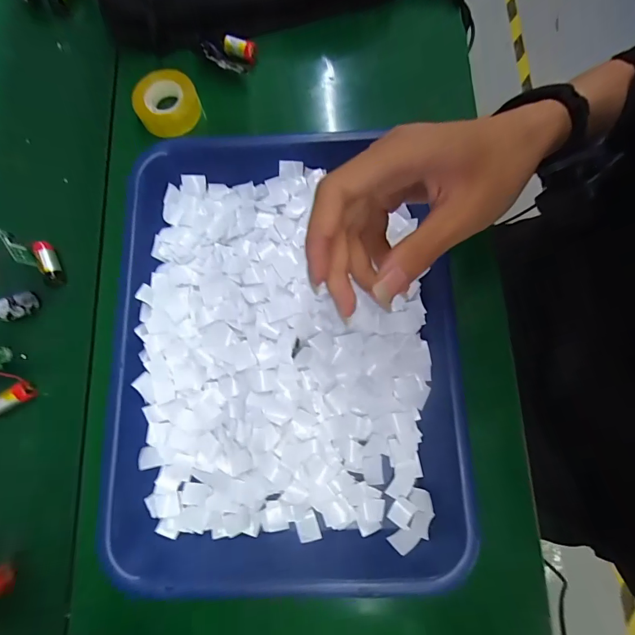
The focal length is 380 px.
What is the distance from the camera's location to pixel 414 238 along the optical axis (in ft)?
0.61

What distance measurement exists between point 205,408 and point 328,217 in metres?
0.18

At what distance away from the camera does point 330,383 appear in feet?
0.94

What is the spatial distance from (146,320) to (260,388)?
103mm

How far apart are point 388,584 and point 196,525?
13.9 centimetres

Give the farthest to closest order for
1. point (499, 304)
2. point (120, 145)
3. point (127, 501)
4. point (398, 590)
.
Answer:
1. point (120, 145)
2. point (499, 304)
3. point (127, 501)
4. point (398, 590)

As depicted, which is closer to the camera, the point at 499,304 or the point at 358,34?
the point at 499,304

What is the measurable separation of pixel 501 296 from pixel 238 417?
226mm

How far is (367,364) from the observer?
0.29 metres

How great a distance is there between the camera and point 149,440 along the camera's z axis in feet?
0.92

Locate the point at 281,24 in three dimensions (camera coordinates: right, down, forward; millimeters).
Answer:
(-36, -290, 374)

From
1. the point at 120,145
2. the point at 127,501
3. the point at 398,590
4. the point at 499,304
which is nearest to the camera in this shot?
the point at 398,590

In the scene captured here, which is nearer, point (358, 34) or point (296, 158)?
point (296, 158)

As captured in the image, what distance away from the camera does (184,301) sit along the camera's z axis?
0.957 ft

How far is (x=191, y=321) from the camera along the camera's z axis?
287 millimetres

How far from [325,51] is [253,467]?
1.348 feet

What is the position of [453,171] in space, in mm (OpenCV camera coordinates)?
(65, -70, 183)

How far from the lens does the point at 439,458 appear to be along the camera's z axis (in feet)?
0.91

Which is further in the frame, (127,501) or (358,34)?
(358,34)

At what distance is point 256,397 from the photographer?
28.0 cm

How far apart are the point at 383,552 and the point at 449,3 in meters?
0.50

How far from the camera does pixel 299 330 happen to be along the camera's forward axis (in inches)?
11.19

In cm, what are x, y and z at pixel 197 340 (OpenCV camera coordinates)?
(-9.0, 1.7, 28.1)
